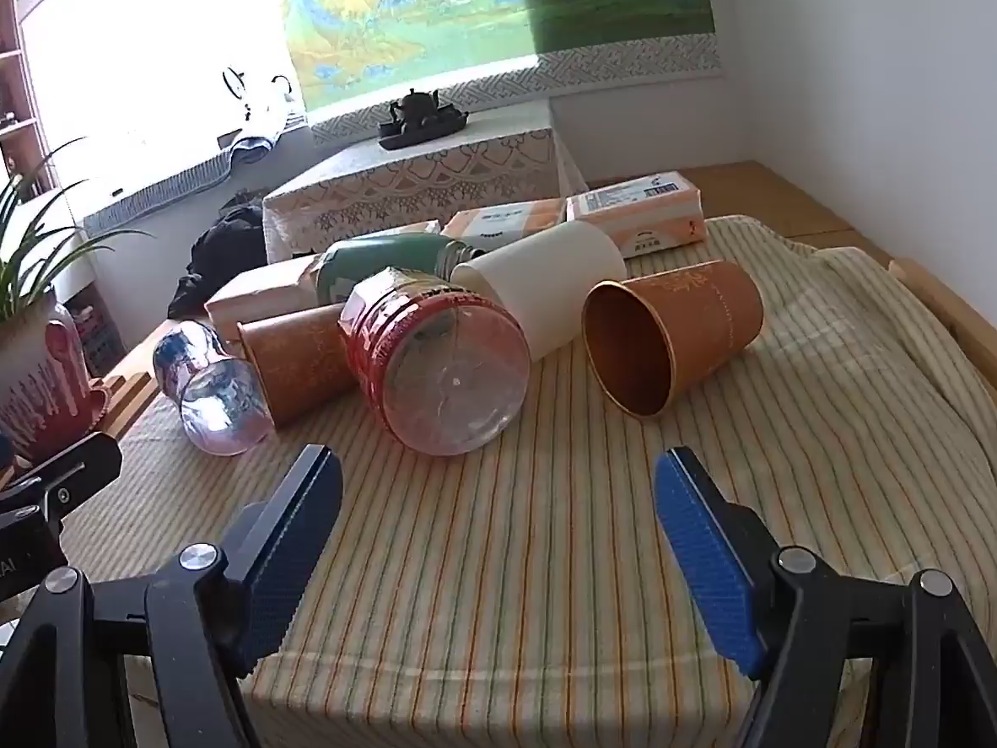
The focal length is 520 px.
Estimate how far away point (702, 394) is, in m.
0.268
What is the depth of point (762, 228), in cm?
42.6
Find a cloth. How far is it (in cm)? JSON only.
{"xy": [509, 154], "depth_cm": 105.4}
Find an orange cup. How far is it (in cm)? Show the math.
Pixel: (299, 356)
Opposite edges: (289, 313), (310, 411)
Size in pixels = sqrt((310 - 289)^2 + (411 - 313)^2) = 100 px
Real size ≈ 6.4 cm
Depth = focal length * real size / size in pixels = 520 * 6.4 / 100 = 33.3 cm
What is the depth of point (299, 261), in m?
0.492
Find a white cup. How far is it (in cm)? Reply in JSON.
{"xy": [542, 276], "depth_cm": 30.2}
